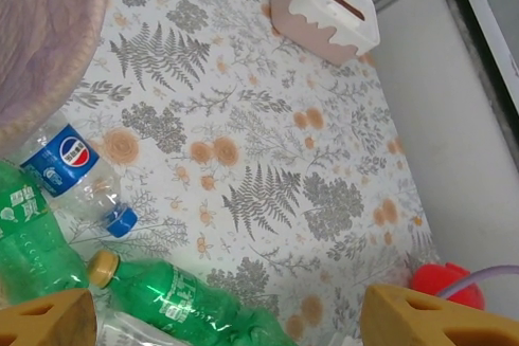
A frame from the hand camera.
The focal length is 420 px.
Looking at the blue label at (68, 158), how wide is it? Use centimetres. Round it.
Somewhere near 5 cm.

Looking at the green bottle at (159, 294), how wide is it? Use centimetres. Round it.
Somewhere near 5 cm.

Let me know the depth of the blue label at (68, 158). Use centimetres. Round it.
36 cm, roughly.

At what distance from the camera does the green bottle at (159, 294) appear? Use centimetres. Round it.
36 cm, roughly.

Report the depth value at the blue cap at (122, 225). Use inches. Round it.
Close to 16 in.

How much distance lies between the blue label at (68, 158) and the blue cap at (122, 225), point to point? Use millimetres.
I get 85 mm.

